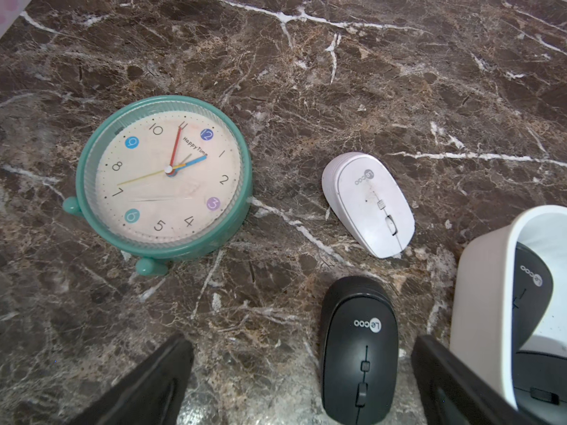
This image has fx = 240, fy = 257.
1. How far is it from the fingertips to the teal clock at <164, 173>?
0.162 m.
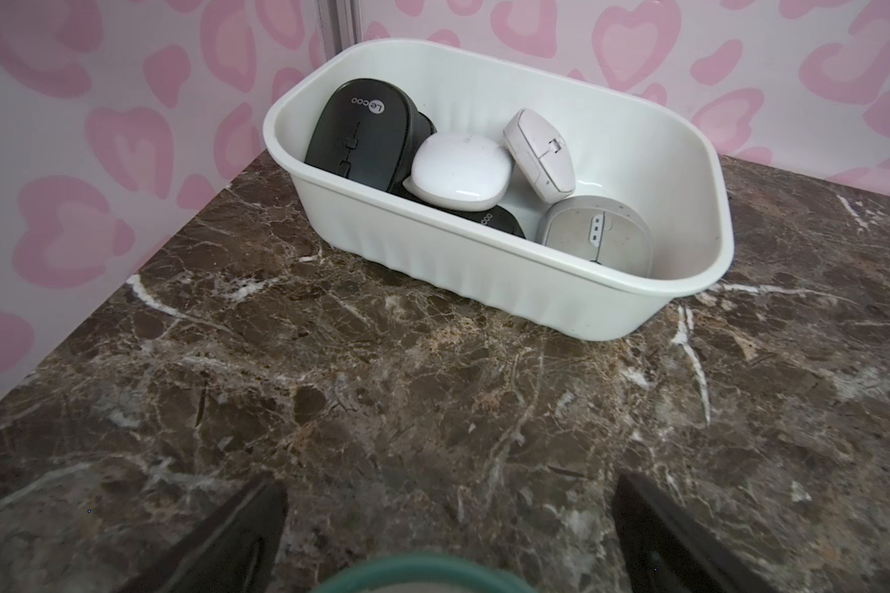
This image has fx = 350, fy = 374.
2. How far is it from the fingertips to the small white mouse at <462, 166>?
0.157 m.
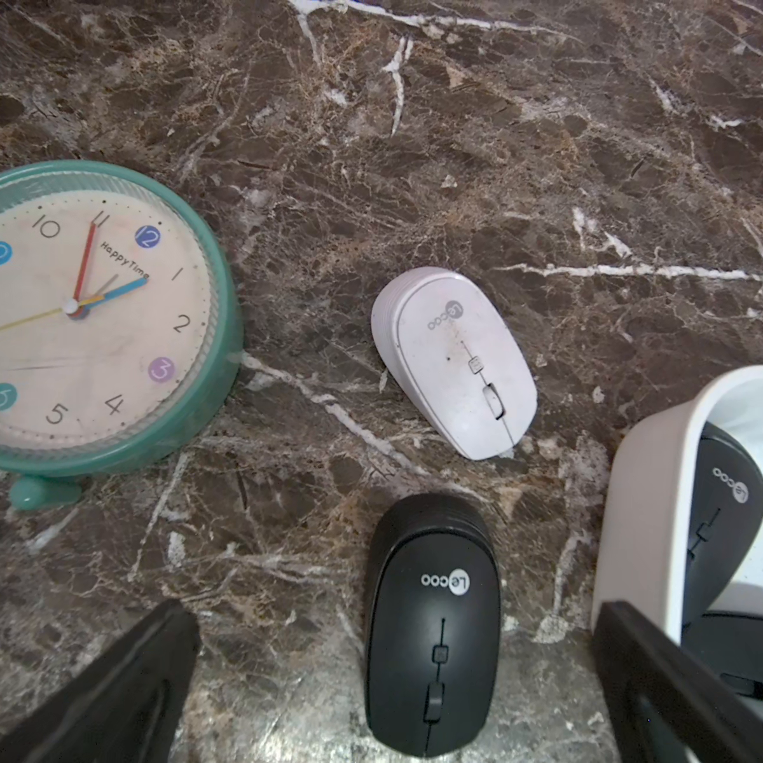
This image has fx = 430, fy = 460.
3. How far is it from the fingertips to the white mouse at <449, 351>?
0.124 m.
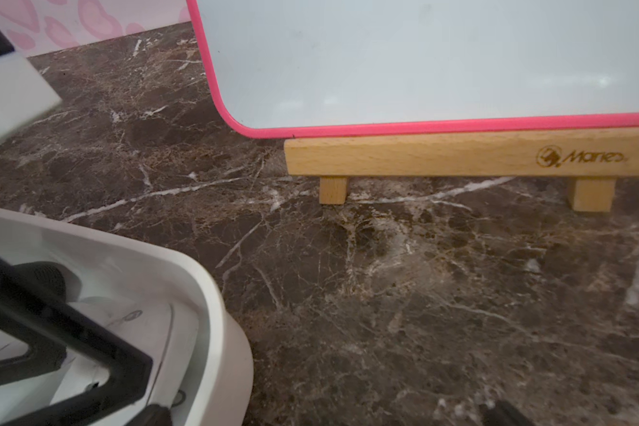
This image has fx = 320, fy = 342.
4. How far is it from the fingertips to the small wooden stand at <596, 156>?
0.163 m.
